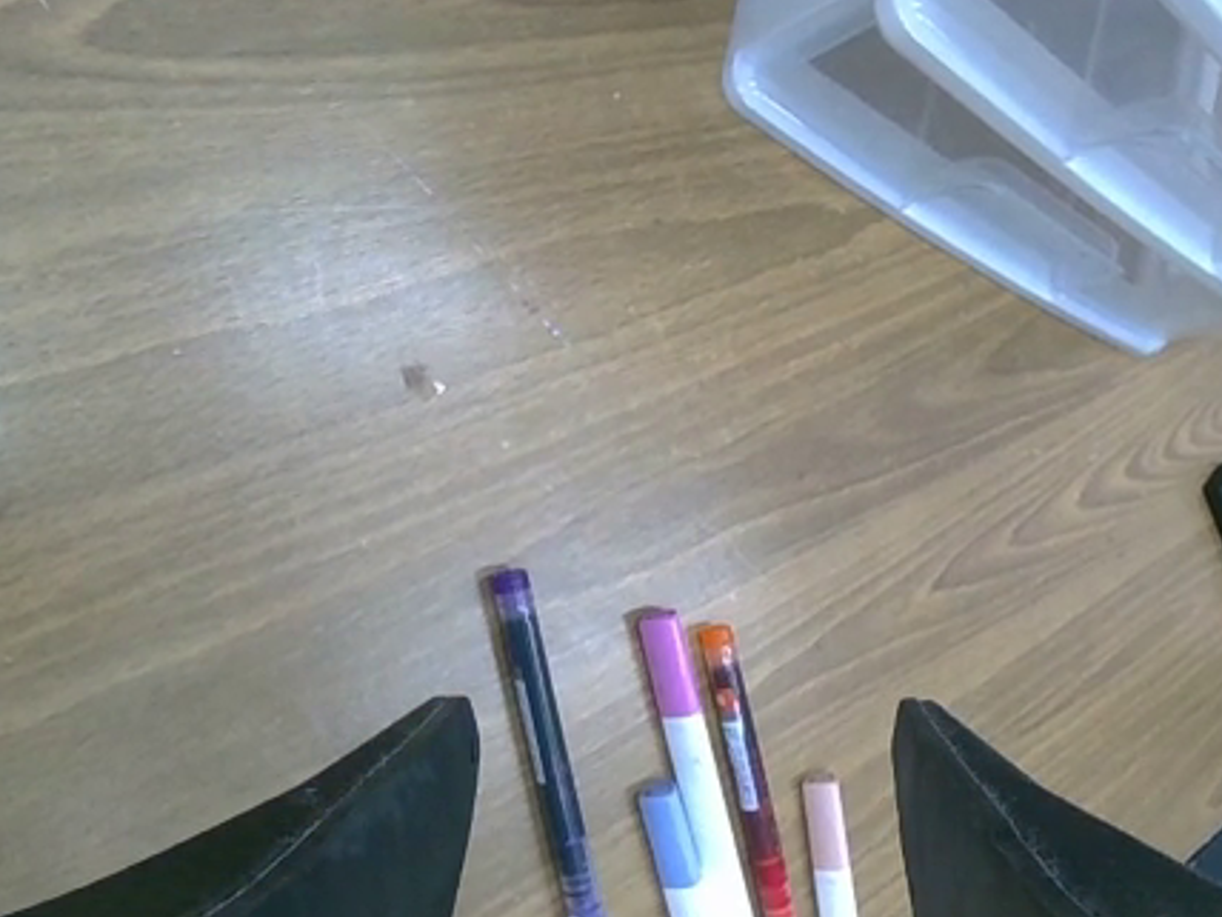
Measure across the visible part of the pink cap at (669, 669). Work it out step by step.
True span ≈ 3.2 cm
Endpoints: (655, 609), (681, 715)
Span in the image = sqrt((681 - 655)^2 + (715 - 609)^2) = 109 px
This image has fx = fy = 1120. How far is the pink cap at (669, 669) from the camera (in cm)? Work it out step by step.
Distance = focal length * true span / span in the image = 1120 * 3.2 / 109 = 32.9 cm
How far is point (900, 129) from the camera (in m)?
0.337
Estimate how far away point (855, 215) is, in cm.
37.1
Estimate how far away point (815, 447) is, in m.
0.365
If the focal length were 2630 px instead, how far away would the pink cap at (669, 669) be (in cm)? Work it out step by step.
Distance = focal length * true span / span in the image = 2630 * 3.2 / 109 = 77.2 cm
